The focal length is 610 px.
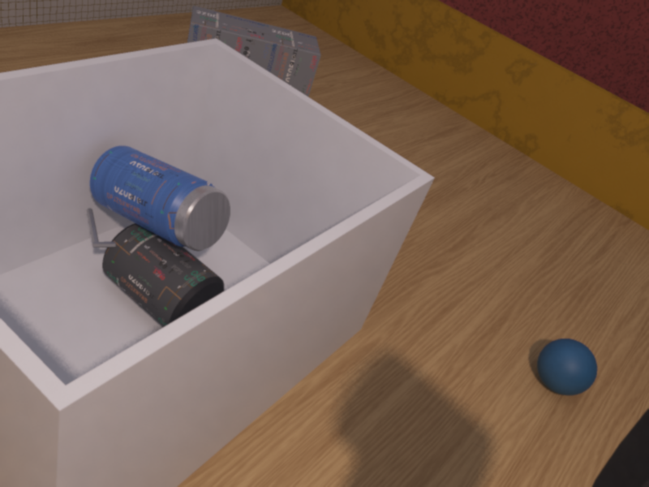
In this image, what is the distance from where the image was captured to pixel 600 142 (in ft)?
3.756

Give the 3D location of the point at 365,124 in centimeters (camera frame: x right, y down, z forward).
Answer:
(7.7, -22.2, 113.4)

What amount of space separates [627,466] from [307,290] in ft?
1.001

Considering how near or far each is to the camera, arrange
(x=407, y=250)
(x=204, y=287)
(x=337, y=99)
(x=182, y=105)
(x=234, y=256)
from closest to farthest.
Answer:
1. (x=204, y=287)
2. (x=182, y=105)
3. (x=234, y=256)
4. (x=407, y=250)
5. (x=337, y=99)

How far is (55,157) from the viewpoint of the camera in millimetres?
586

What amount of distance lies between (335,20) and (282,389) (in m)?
1.063

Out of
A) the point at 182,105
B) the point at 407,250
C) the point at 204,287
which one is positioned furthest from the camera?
the point at 407,250

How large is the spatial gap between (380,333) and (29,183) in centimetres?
40.9

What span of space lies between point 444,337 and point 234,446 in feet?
1.019

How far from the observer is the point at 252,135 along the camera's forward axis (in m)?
0.691

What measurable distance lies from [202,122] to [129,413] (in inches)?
17.75

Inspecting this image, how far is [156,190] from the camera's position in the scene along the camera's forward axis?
57.0 centimetres

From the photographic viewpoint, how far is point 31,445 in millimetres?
336

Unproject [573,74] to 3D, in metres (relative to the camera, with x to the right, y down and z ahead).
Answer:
(0.469, -0.319, 1.144)

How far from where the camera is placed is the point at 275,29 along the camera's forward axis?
0.796m

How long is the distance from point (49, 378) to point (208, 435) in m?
0.216

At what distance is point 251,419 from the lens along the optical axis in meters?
0.570

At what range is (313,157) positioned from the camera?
650 millimetres

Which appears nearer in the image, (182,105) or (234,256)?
(182,105)

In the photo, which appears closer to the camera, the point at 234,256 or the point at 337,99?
the point at 234,256

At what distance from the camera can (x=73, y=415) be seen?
1.003ft

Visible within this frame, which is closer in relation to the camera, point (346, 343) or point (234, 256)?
point (346, 343)

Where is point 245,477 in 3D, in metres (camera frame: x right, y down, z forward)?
(-0.069, 0.205, 0.532)
